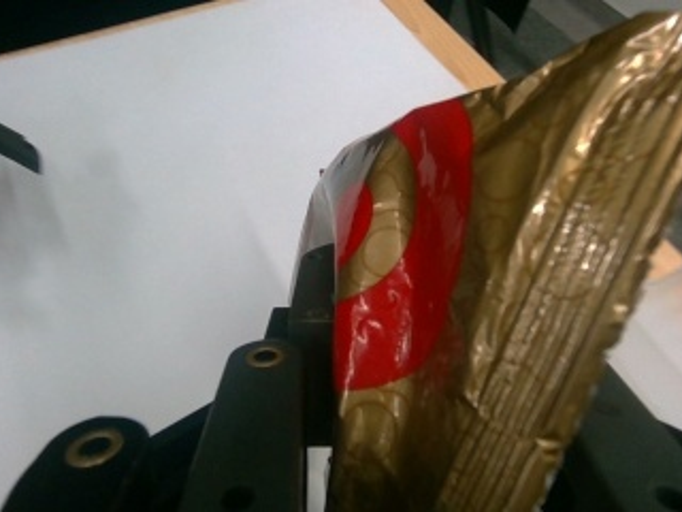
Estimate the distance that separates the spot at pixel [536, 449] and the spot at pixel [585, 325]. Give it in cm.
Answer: About 1.6 cm.
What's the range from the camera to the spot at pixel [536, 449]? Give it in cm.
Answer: The depth is 5.5 cm.
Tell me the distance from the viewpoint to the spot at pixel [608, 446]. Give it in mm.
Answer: Roughly 60 mm.
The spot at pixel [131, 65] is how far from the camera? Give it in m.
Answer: The camera is 0.438 m from the spot at pixel [131, 65].
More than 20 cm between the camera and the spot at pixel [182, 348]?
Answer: yes
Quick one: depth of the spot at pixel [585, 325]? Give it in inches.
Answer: 2.1 in.
